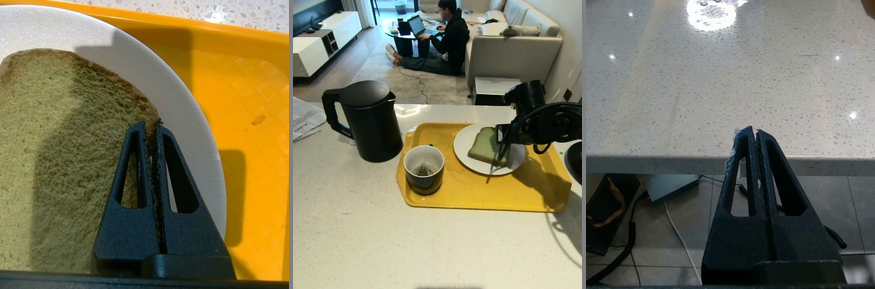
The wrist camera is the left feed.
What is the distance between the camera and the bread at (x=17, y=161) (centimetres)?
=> 11.6
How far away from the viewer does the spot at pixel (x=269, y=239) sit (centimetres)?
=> 14.6
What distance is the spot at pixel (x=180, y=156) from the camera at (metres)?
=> 0.105
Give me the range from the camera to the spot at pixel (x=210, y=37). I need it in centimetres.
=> 14.4
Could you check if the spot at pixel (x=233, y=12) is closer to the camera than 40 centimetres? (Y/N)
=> Y
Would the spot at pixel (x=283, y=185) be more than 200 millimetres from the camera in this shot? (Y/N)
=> N
